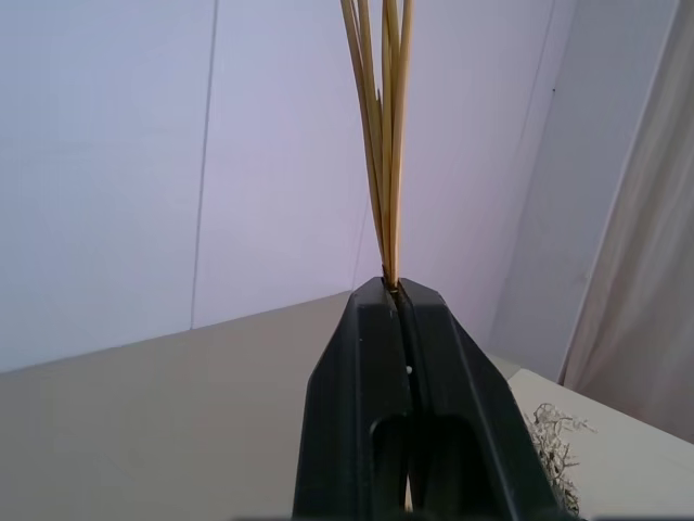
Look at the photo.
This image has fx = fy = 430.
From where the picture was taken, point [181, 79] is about 0.558 metres away.
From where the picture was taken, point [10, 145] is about 0.443 metres away.
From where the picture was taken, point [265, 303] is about 0.793 metres away.
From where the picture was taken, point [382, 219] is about 0.089 metres away.
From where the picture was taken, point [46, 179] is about 0.475 metres away.
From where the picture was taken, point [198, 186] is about 0.623 metres away.
